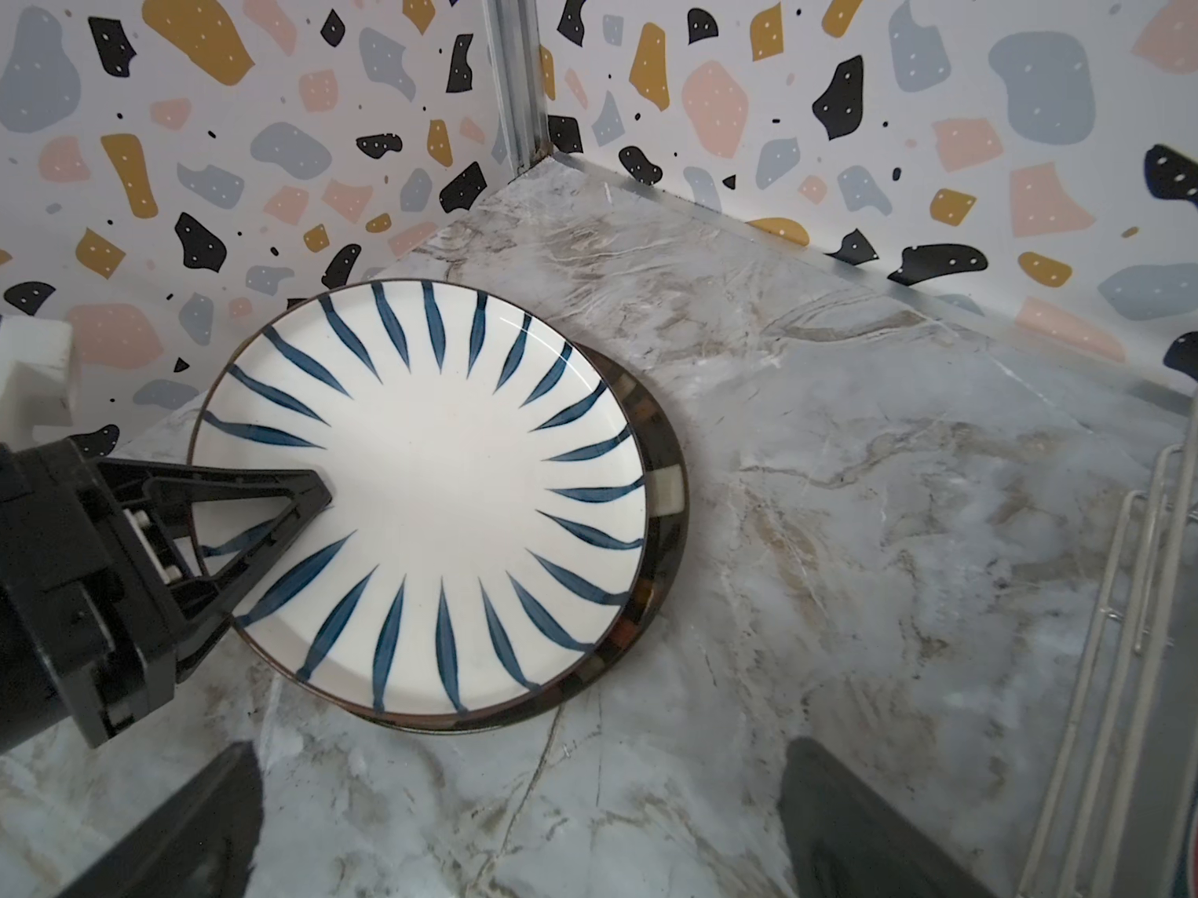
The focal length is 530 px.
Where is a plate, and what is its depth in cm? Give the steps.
Location: (443, 596)
Opposite edges: (317, 298), (531, 710)
Apparent span = sqrt((531 - 317)**2 + (710 - 298)**2) = 464 px
True span ~ 20.1 cm
Depth = focal length * true span / apparent span = 530 * 20.1 / 464 = 23.0 cm
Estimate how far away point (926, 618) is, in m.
0.235
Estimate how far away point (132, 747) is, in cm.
25.6
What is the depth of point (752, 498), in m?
0.280
